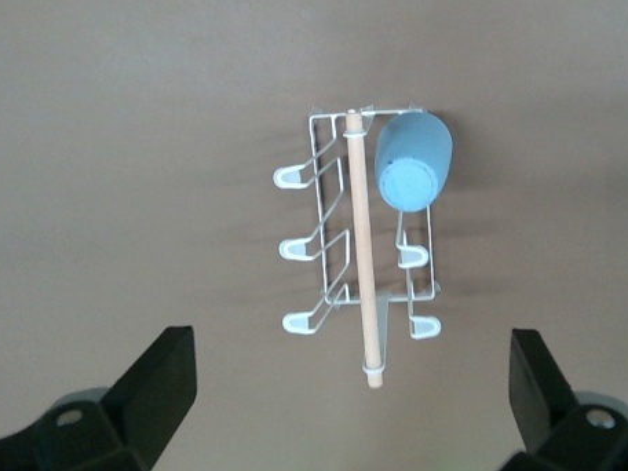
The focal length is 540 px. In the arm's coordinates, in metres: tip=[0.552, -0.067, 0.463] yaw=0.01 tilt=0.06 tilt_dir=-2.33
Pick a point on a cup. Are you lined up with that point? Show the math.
Cup: pixel (412, 165)
Spot straight below the gripper: (388, 184)
Error right in the image ≈ 0.022 m
Error up in the image ≈ 0.017 m
Image right, in the arm's axes = (cos(yaw), sin(yaw)) = (cos(0.01), sin(0.01)) = (1.000, 0.010)
Image up, in the arm's axes = (-sin(yaw), cos(yaw)) = (-0.010, 1.000)
Move = error right × image right + error up × image up = 0.022 × (1.000, 0.010) + 0.017 × (-0.010, 1.000) = (0.022, 0.017) m
Target = tip + move = (0.552, -0.067) + (0.022, 0.017) = (0.574, -0.050) m
Distance to move = √(0.022² + 0.017²) = 0.028 m
Lined up (within 0.02 m)? 0.028 ≥ 0.02, so no
